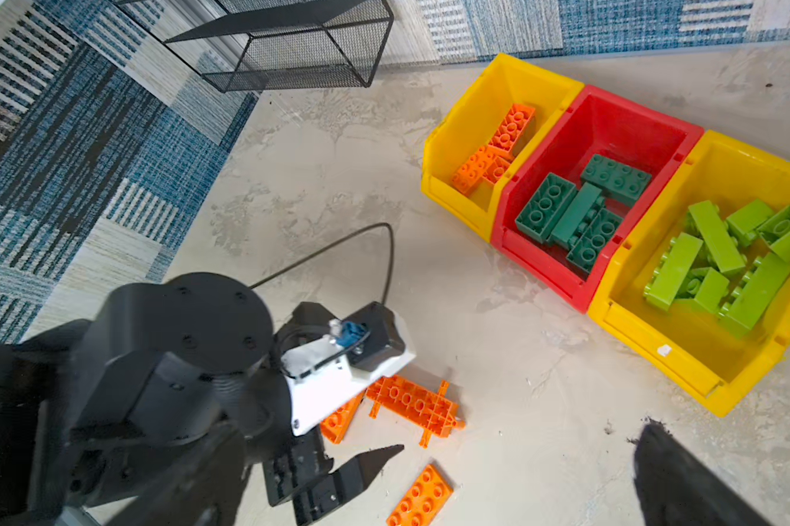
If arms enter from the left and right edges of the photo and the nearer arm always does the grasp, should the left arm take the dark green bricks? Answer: no
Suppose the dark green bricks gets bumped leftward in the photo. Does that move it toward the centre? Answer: yes
